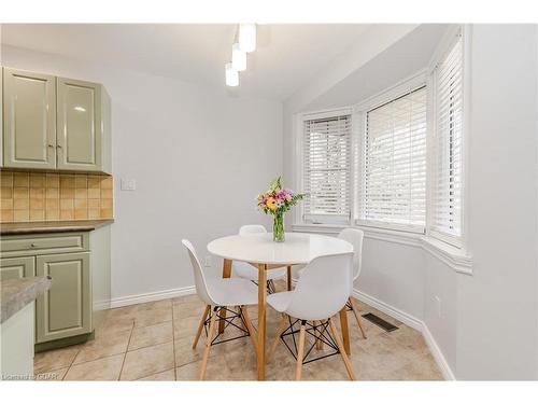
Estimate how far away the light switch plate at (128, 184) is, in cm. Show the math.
Endpoints: (120, 184), (135, 184)
Physical span ≈ 16.2 cm
Apparent span = 135 - 120 = 15 px
Focal length ≈ 240 px
Distance = focal length · physical span / apparent span = 240 · 16.2 / 15 = 259.2 cm
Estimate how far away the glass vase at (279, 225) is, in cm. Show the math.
Endpoints: (279, 212), (279, 242)
Physical span ≈ 23.9 cm
Apparent span = 242 - 212 = 30 px
Distance = focal length · physical span / apparent span = 240 · 23.9 / 30 = 191.2 cm
